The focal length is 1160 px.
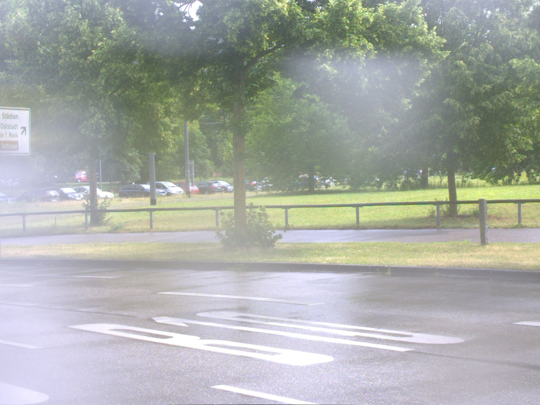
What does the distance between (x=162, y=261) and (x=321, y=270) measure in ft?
12.8

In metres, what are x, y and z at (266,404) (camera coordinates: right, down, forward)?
(-0.02, 1.38, 8.00)

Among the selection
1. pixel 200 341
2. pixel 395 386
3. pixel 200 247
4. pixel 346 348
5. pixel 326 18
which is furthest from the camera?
pixel 200 247

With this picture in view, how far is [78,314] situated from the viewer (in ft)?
46.5

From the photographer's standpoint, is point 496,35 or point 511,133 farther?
point 496,35

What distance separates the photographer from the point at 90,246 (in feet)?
93.4

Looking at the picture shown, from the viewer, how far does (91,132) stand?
37.1 m

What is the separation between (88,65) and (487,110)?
12.6 m

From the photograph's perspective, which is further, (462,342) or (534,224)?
(534,224)

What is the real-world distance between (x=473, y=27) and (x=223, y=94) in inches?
272

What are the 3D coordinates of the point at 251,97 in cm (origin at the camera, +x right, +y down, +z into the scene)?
(-38, -222, 2459)

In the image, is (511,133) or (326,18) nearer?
(326,18)

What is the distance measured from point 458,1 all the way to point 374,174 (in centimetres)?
3510

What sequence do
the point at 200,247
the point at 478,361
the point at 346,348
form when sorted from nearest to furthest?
the point at 478,361
the point at 346,348
the point at 200,247

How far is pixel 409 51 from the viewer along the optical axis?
947 inches

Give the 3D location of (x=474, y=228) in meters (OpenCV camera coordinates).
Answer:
(5.00, 0.63, 28.39)

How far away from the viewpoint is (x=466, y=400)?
7.99m

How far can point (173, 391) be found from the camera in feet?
27.8

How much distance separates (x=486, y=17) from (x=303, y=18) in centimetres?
964

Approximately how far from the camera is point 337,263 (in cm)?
2033

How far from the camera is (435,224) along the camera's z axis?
98.3 feet

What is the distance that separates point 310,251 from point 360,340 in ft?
41.4

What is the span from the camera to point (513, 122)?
30868 mm
